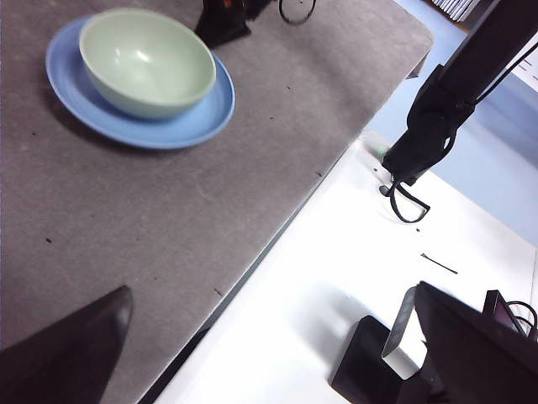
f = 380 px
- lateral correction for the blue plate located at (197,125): Left.
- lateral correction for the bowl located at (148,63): Left.
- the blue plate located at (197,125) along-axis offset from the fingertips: 36.6 centimeters.
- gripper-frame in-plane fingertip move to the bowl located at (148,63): Left: 16.2 centimeters / up: 6.6 centimeters.
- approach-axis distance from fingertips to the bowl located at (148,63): 41.1 centimeters.
